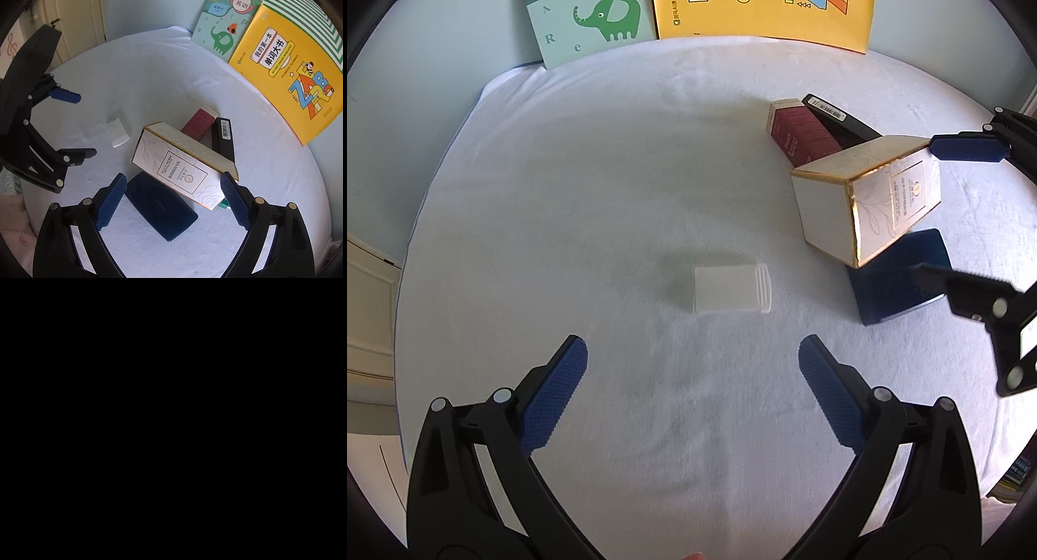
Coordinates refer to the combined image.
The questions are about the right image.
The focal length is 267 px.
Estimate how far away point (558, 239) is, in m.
0.17
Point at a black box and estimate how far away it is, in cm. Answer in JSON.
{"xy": [839, 119], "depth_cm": 15.8}
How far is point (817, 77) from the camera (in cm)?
21.4
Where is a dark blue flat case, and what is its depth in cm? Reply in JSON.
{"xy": [899, 276], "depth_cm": 12.5}
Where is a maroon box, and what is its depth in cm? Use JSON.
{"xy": [800, 129], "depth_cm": 15.1}
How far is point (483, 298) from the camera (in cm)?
15.7
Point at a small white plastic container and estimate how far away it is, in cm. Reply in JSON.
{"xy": [732, 289], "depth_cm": 14.8}
